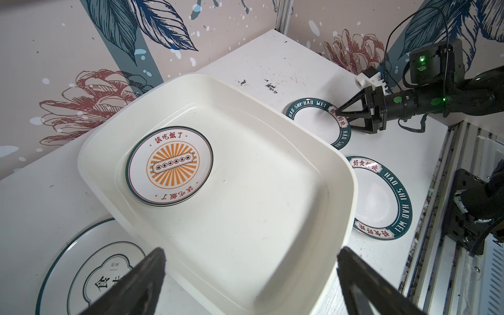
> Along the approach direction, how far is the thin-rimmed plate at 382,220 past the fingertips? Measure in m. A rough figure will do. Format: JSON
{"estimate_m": 0.22}
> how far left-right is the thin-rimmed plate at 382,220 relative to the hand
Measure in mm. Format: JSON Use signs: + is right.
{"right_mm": 286}
